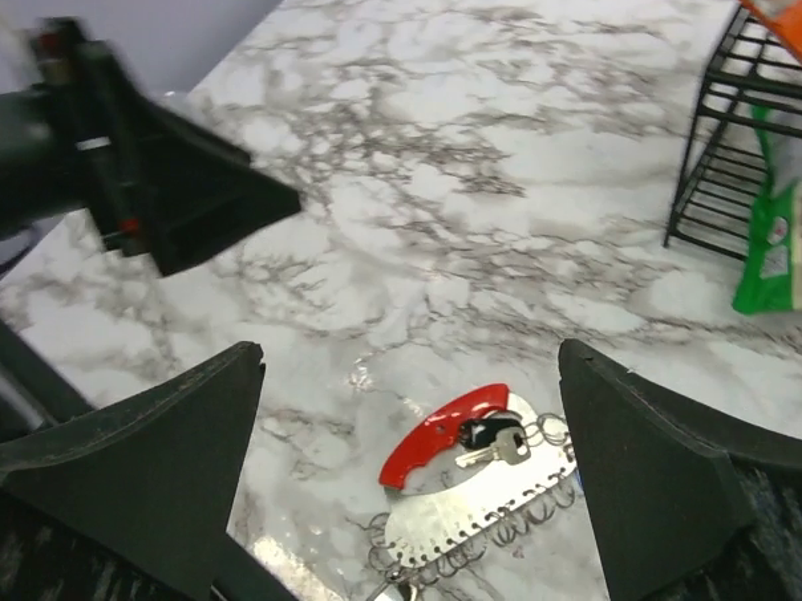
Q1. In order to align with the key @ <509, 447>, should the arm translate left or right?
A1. Right

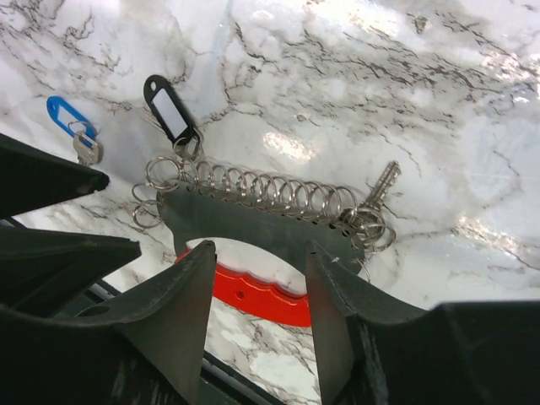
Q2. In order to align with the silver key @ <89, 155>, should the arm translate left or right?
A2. Left

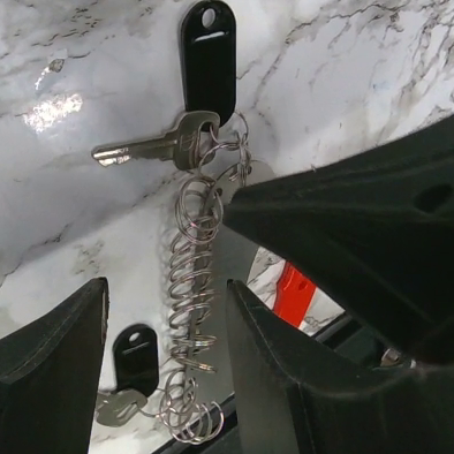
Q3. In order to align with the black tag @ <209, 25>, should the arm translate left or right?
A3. Right

